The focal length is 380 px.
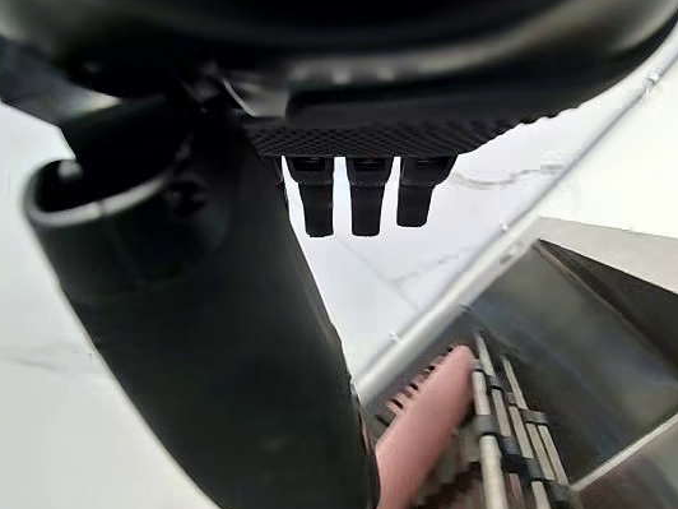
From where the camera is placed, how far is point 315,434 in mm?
71

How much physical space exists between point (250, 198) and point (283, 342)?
0.024 metres

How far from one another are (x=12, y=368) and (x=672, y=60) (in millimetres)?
1060

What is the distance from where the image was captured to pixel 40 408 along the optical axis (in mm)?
692

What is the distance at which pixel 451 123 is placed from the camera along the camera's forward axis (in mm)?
67

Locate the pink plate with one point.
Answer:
(427, 436)

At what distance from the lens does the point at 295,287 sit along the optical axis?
0.212ft

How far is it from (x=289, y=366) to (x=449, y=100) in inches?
1.95

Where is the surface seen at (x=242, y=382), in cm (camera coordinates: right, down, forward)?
(-1.5, 2.0, 6.0)

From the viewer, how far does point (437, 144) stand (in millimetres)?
76

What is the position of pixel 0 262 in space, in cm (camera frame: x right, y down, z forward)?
(-53.6, 1.2, 61.1)

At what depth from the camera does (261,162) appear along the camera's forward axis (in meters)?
0.063

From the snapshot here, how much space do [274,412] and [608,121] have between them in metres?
0.538

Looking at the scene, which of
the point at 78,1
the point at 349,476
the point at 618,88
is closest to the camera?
the point at 78,1

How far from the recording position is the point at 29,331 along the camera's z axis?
64.8 centimetres

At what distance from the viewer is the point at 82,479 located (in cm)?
73.1

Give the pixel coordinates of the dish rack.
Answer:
(505, 449)

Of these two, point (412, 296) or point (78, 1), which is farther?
point (412, 296)

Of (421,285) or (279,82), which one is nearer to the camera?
(279,82)
